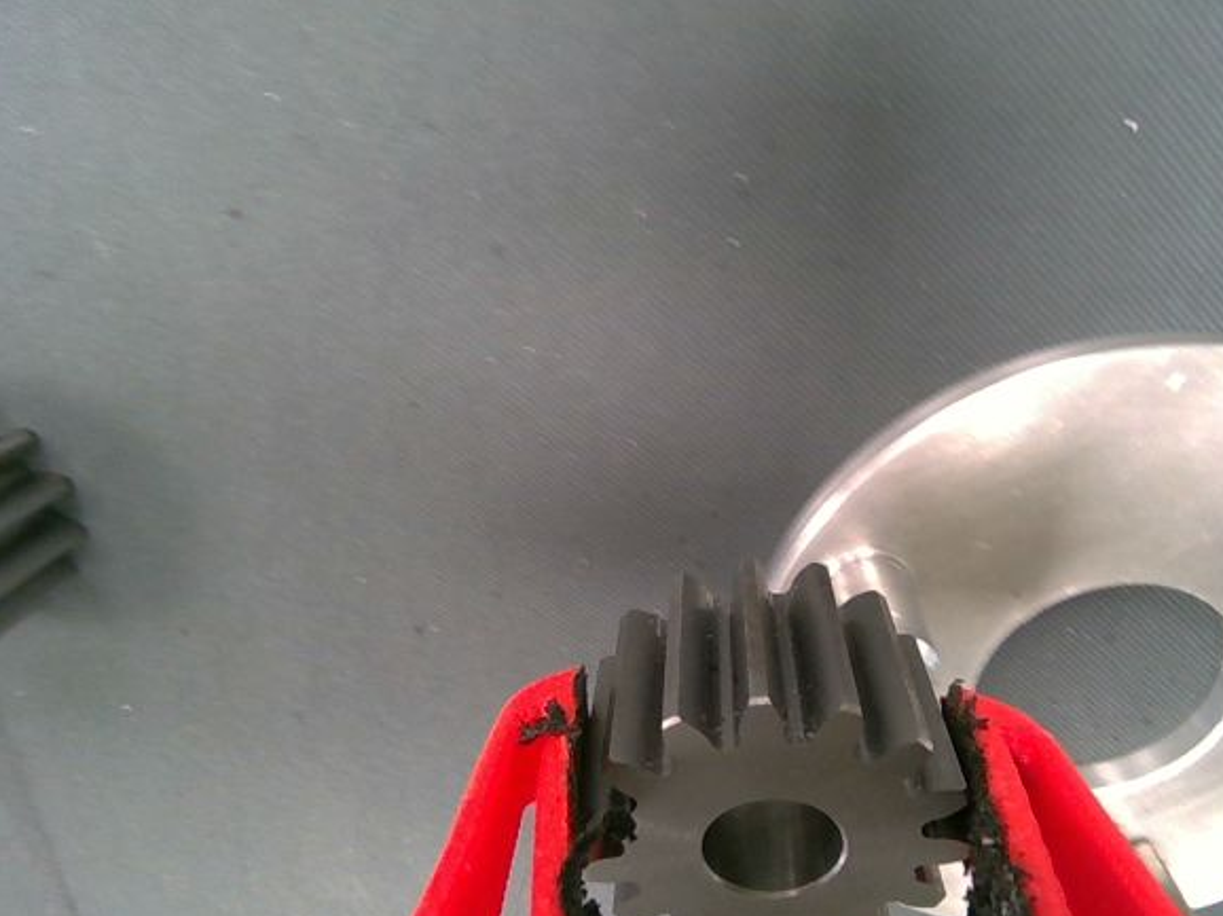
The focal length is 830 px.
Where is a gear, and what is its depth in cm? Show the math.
Pixel: (767, 724)
Endpoints: (589, 763), (957, 763)
Size in pixels = 957 - 589 = 368 px
Actual size ~ 3.7 cm
Distance from the camera = focal length * actual size / size in pixels = 830 * 3.7 / 368 = 8.3 cm
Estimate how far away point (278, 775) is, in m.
0.192
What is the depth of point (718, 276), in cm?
13.5
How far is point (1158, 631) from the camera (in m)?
0.163
